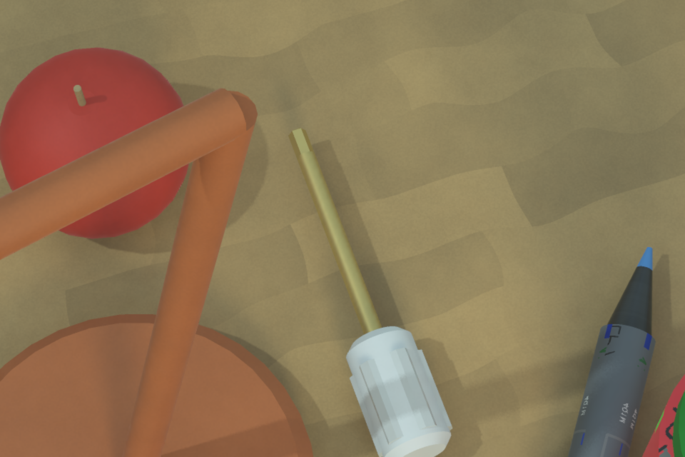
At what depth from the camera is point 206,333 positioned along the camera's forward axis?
23.77 inches

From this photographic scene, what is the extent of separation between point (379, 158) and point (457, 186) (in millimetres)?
30

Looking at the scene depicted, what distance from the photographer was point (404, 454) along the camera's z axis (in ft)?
1.911

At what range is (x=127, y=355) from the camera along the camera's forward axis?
59.9 cm

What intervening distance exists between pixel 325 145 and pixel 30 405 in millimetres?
141

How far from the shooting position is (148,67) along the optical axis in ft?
1.998

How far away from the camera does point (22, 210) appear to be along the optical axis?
0.385 metres

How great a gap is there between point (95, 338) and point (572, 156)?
0.593 ft

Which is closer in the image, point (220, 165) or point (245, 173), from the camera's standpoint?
point (220, 165)

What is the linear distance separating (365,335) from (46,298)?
11.5 cm

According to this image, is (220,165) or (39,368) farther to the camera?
(39,368)

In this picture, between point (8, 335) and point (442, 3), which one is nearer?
point (8, 335)

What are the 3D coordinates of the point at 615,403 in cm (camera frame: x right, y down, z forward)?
(8.9, 5.7, 58.8)

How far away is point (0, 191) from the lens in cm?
64.4

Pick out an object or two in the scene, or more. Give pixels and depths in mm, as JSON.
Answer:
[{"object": "screwdriver", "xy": [380, 352], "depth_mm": 591}]

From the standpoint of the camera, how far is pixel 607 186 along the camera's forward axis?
639mm

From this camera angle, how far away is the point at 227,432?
588 millimetres

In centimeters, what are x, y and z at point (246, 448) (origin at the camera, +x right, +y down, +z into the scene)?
(-3.1, 7.1, 58.6)
